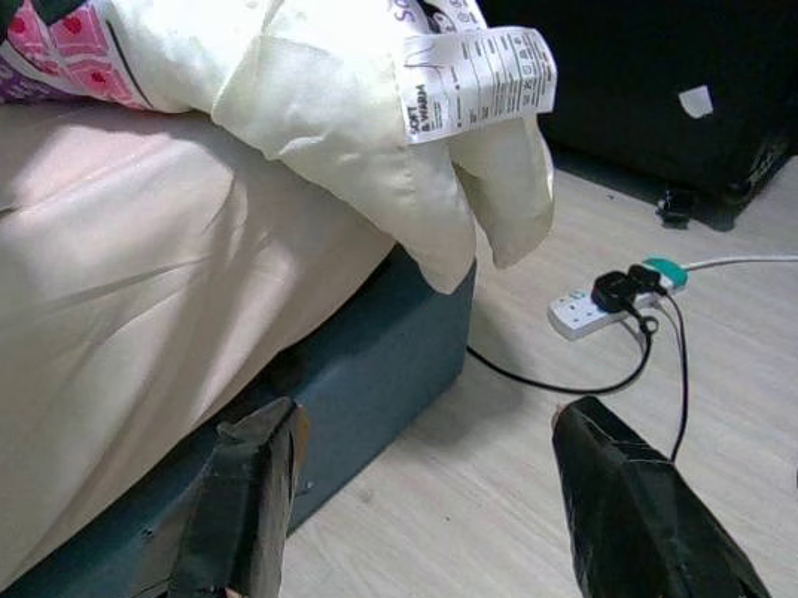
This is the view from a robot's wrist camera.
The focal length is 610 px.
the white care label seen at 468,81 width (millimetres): 49
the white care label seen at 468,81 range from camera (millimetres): 314
